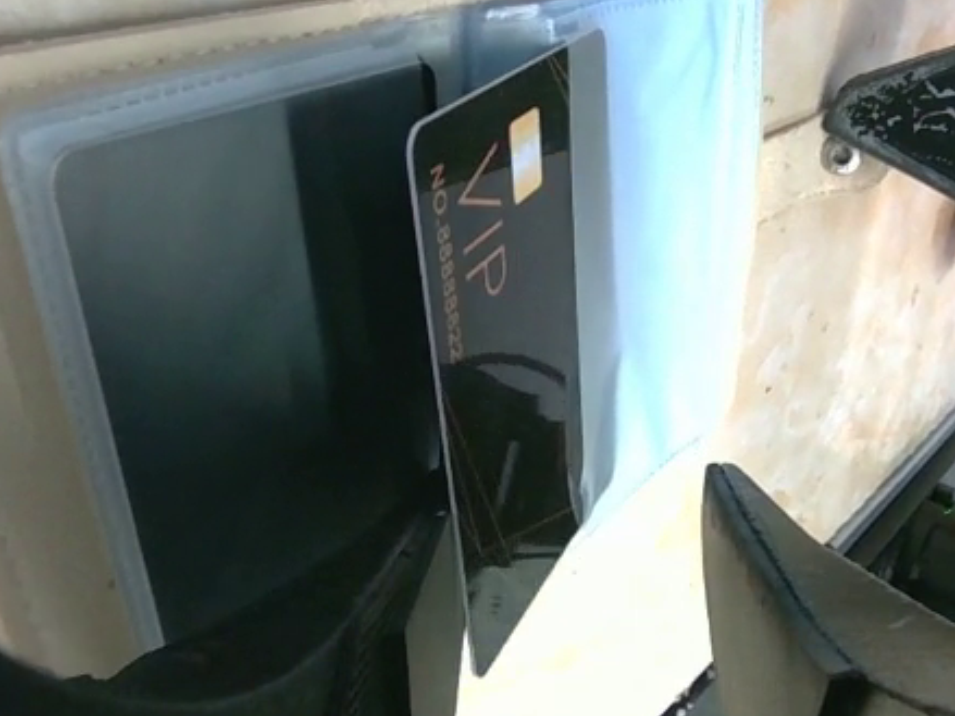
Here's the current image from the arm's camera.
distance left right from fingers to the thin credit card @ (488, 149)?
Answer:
0.5 inches left or so.
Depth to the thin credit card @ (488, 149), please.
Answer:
Its depth is about 4.7 inches.
